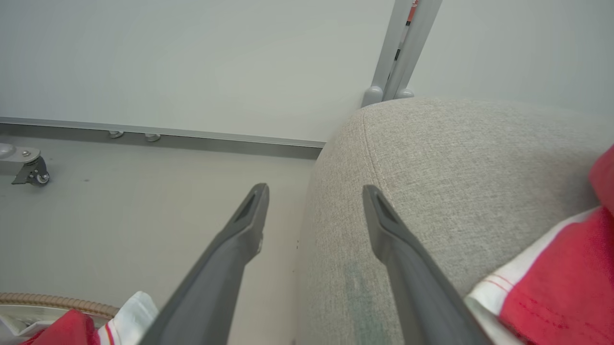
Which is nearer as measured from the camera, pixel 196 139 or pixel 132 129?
pixel 132 129

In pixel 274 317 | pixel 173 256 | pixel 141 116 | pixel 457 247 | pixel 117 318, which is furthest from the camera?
pixel 141 116

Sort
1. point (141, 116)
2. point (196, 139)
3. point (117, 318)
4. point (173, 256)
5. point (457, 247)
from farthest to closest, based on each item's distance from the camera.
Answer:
point (196, 139) → point (141, 116) → point (173, 256) → point (117, 318) → point (457, 247)

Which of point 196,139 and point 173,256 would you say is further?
point 196,139

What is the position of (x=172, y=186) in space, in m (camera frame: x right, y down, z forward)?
(-0.312, 0.035, 0.547)

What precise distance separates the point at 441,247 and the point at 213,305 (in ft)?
0.375

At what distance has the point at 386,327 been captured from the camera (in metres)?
0.114

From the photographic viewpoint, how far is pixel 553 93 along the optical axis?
1.598 feet

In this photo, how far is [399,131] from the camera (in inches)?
7.72

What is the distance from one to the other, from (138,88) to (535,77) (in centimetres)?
83.4

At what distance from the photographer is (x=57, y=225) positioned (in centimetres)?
45.0

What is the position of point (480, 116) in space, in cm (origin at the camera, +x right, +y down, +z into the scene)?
(15.0, -4.8, 19.8)

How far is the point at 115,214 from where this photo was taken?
0.481m

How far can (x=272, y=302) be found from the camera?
39.5 cm

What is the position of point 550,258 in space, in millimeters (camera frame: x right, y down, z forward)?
(108, 38, 99)

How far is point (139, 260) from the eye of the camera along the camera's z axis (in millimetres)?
422

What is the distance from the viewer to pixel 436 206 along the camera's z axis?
0.455ft

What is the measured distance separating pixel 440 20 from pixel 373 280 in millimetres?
472

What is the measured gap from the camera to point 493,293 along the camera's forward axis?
0.095 meters

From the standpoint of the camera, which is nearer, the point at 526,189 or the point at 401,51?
the point at 526,189

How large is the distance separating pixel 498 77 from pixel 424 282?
590mm

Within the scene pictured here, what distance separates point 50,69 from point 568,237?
789 millimetres

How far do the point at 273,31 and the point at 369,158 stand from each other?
0.354 m
